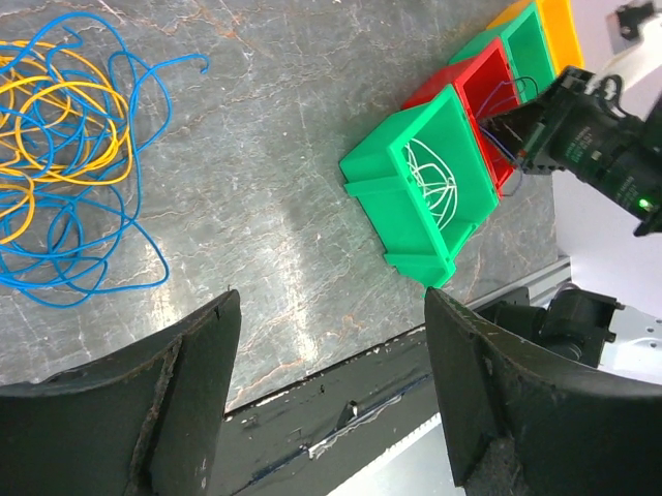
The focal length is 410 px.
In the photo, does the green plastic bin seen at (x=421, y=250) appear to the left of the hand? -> no
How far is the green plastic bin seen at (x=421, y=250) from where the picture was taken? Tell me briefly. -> Close to 39.1 centimeters.
